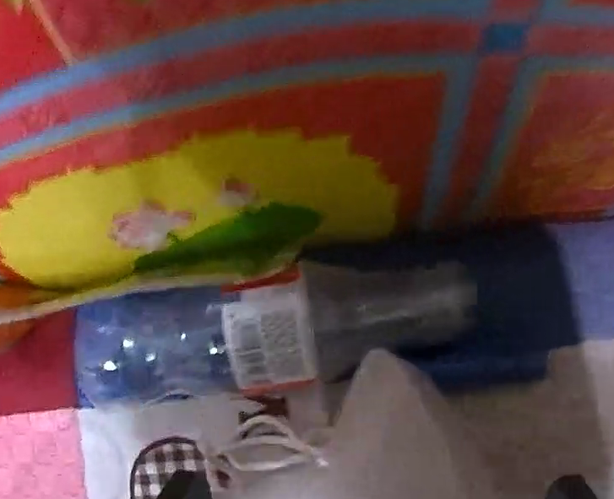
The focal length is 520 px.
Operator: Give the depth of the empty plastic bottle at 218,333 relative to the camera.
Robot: I'd say 0.11 m.
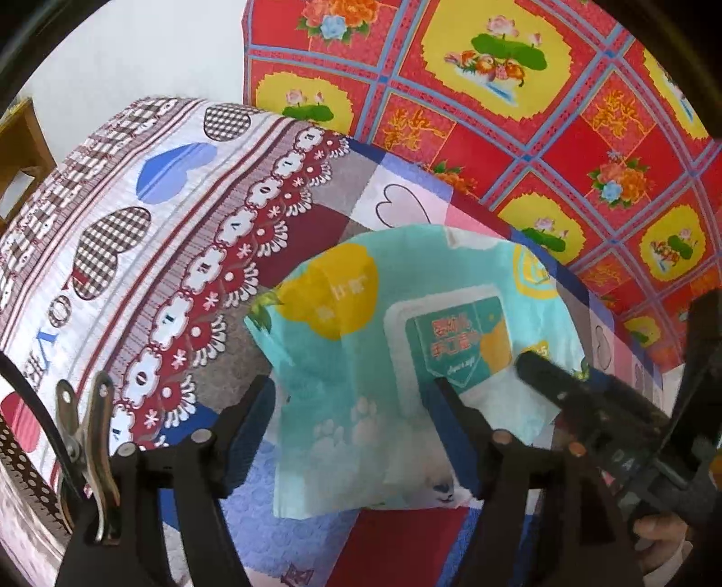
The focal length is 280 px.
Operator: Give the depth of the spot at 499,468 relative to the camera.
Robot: I'd say 0.06 m.
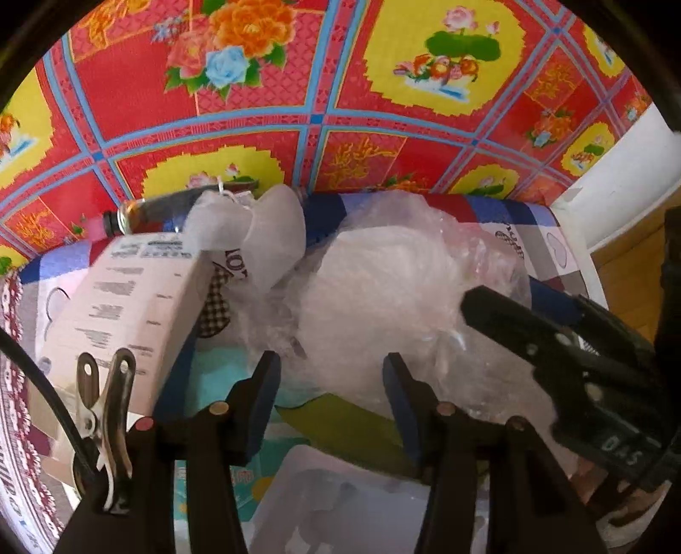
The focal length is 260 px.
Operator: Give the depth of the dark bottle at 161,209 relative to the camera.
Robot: I'd say 0.14 m.
